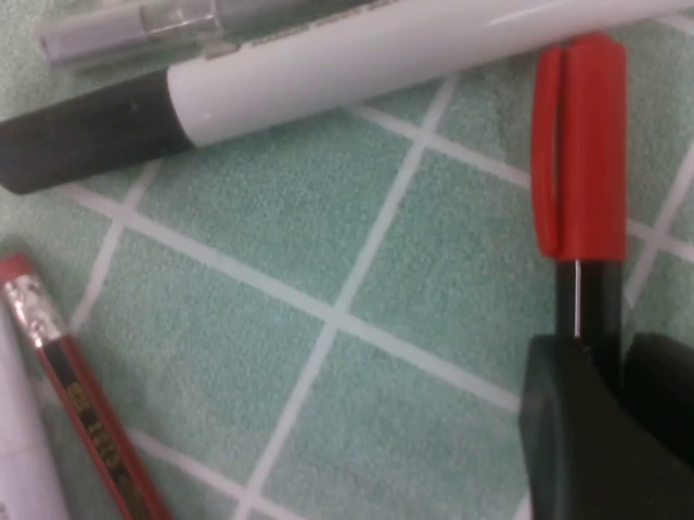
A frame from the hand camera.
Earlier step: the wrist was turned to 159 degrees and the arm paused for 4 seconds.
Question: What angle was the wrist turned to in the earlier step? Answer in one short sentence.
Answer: The wrist was turned to 159 degrees.

Question: I'd like the distance from the camera to the slim red-capped black pen seen at (580, 184). Round it.
Answer: ~11 cm

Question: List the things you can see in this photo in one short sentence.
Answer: There is a red-capped black pen, a white marker with a black cap, a dark red pencil with an eraser, part of a clear-and-grey pen-like item, part of another white item, and dark gripper fingers on a green surface with white lines.

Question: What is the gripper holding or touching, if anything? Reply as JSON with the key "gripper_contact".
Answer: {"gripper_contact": "black pen with a red cap"}

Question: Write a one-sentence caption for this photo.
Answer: A dark gripper reaches for a pen among other writing tools on a green surface with a grid of white lines.

